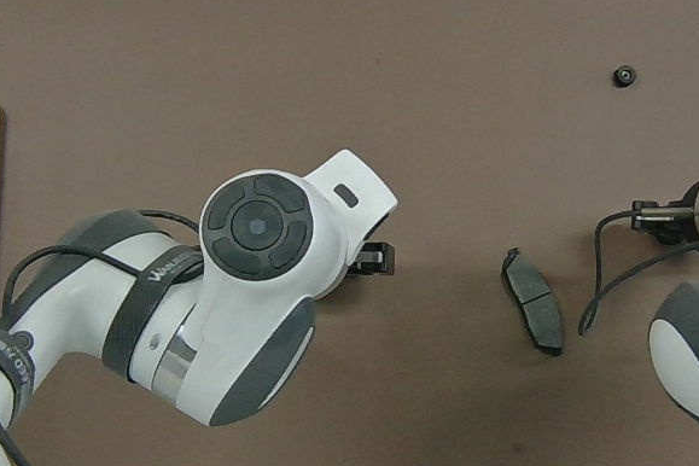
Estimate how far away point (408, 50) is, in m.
0.899
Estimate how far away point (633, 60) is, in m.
0.901
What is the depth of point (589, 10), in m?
0.921
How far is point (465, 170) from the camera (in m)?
0.887
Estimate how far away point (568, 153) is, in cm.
89.4
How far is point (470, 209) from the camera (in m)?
0.883
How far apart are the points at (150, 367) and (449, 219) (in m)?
0.412
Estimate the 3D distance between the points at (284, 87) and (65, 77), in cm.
23.6
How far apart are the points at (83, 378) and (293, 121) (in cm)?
34.6
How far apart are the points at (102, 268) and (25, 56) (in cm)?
44.2
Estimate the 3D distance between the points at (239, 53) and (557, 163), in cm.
36.4
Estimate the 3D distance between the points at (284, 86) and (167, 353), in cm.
42.0
